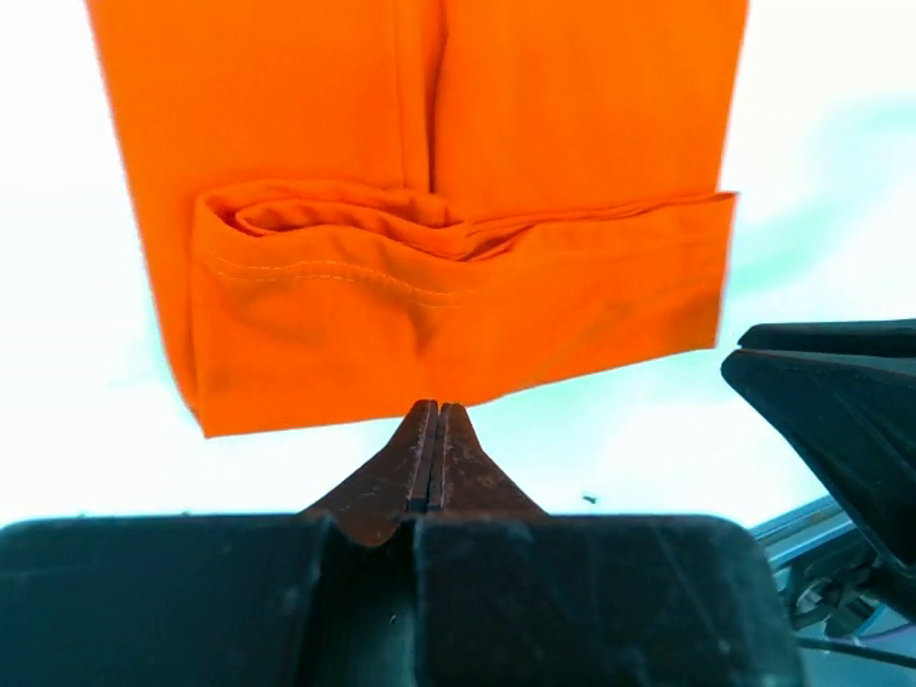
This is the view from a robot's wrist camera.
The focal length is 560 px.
Operator: is the gripper right of the orange t-shirt at (402, 201)
a) No b) Yes
Robot: b) Yes
Operator: Forward gap along the gripper's pointing direction between gripper tips and the orange t-shirt at (402, 201)?
a) 6.6 cm b) 3.8 cm
Robot: a) 6.6 cm
